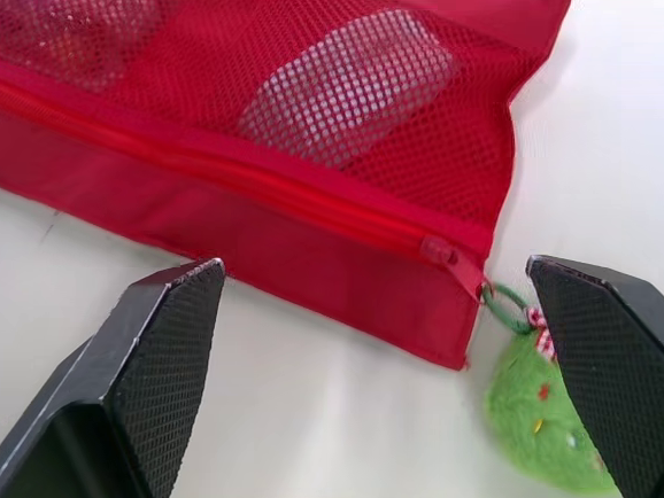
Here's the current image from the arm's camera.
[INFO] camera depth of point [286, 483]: 0.139 m
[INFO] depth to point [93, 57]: 0.203 m
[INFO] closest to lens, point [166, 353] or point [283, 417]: Point [166, 353]
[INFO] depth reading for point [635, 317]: 0.068 m
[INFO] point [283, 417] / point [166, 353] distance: 0.087 m
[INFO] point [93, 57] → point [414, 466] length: 0.215 m
